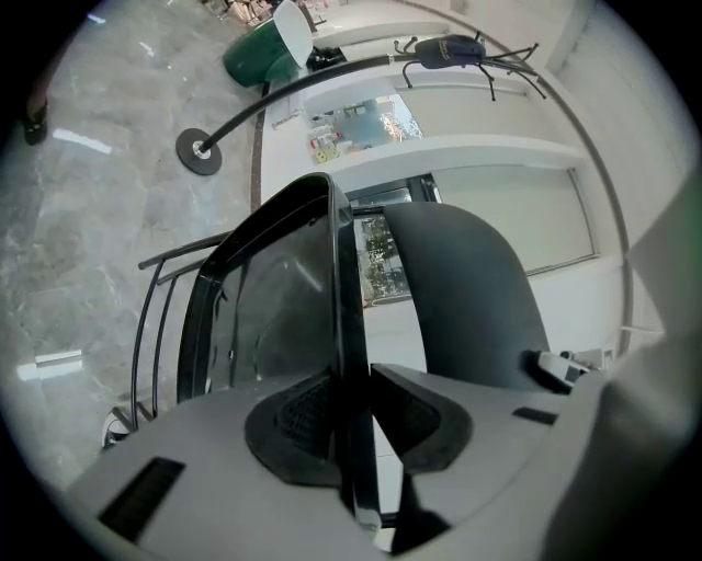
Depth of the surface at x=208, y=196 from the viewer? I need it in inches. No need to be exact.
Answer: 25
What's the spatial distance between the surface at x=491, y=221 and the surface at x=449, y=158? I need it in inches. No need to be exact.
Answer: 18
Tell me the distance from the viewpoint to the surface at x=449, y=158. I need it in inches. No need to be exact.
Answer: 30
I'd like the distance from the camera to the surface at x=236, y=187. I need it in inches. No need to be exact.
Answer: 33
